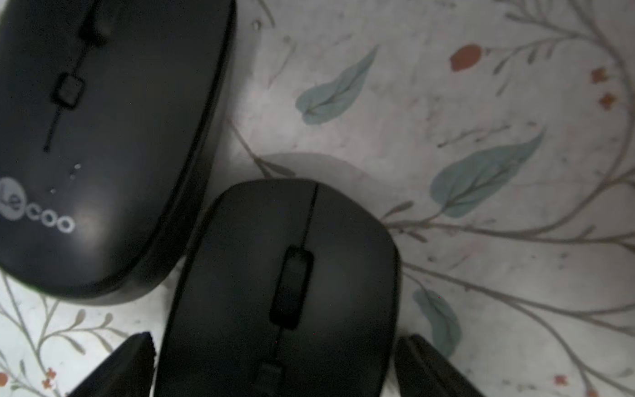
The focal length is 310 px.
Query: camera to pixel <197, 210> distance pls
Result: 8.1 cm
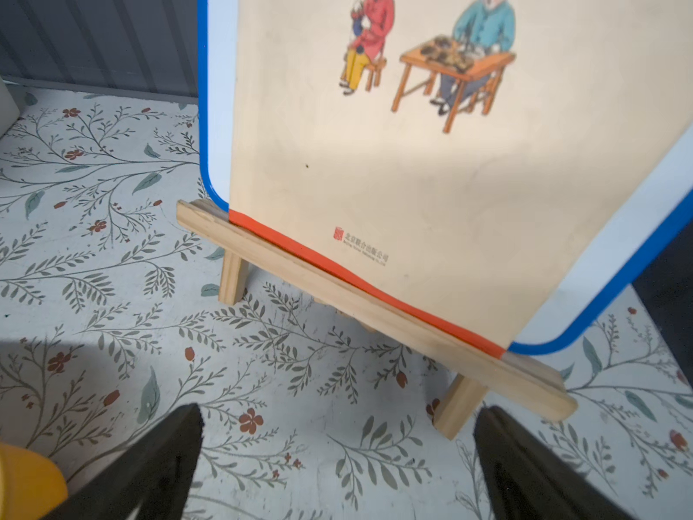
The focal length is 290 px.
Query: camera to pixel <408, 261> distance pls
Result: 13.5 cm
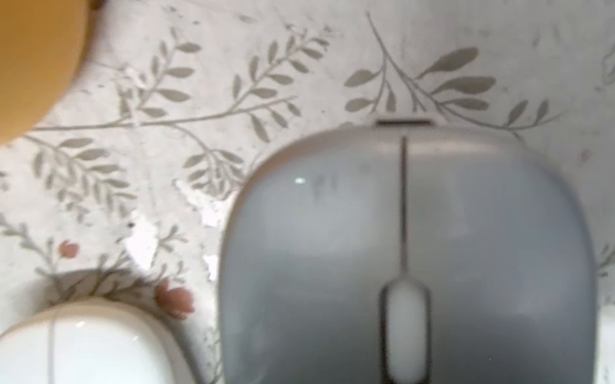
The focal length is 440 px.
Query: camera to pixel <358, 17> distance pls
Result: 10.6 cm
